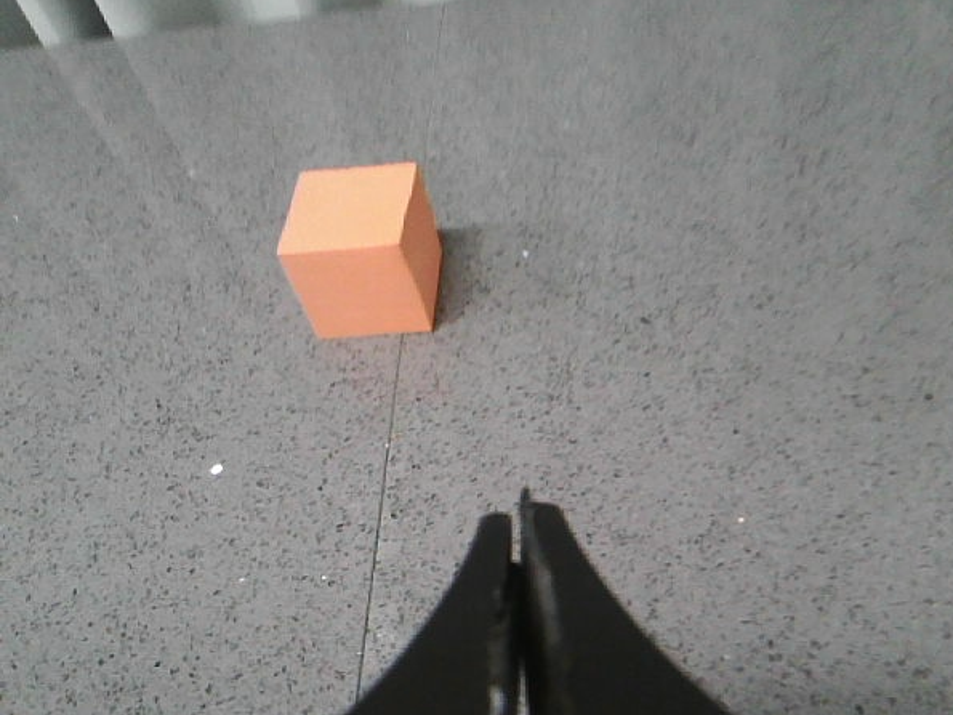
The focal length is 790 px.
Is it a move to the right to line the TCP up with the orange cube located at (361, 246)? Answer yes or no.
no
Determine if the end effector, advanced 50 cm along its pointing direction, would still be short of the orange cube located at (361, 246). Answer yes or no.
no
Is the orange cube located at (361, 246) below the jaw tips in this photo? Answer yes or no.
no
